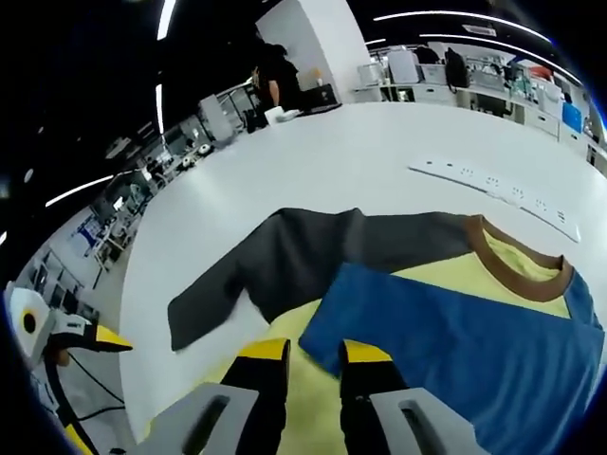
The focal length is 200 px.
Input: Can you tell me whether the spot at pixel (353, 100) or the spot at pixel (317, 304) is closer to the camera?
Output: the spot at pixel (317, 304)
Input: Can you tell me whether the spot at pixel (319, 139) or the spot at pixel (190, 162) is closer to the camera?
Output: the spot at pixel (319, 139)
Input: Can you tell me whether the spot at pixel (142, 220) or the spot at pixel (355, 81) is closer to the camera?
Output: the spot at pixel (142, 220)
